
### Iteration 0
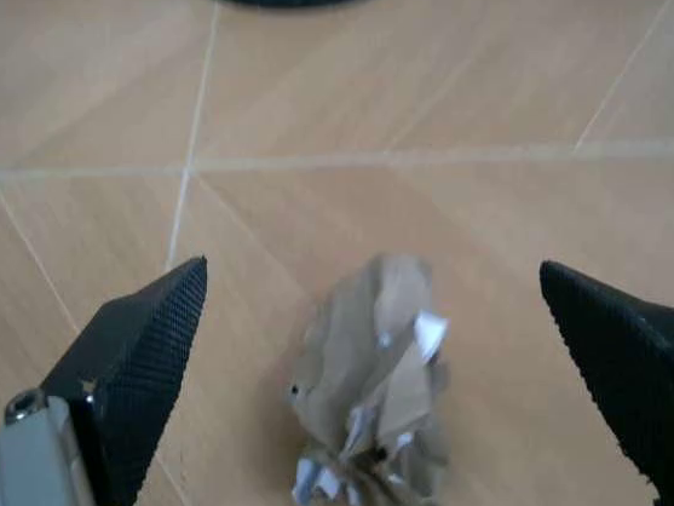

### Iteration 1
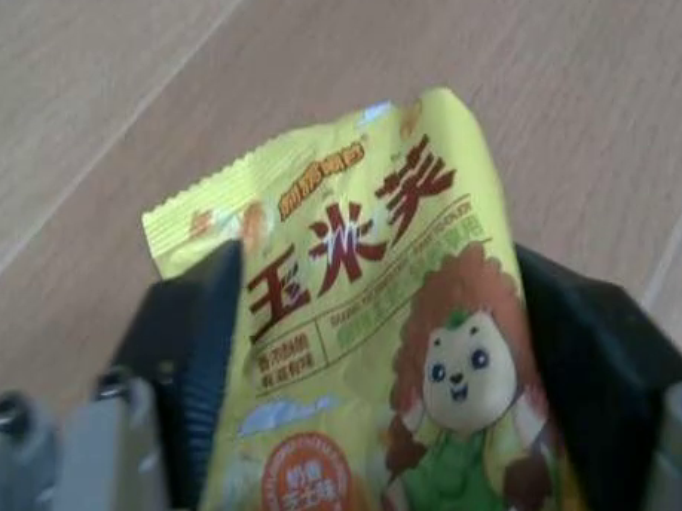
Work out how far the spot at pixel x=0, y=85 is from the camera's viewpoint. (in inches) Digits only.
6.1
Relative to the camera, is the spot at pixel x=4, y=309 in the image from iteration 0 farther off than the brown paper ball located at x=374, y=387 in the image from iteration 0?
yes
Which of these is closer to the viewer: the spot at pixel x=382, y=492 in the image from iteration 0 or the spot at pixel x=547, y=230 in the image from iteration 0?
spot at pixel x=382, y=492 in the image from iteration 0
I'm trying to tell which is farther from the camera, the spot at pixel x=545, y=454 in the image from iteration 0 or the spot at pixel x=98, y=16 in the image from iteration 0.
spot at pixel x=98, y=16 in the image from iteration 0
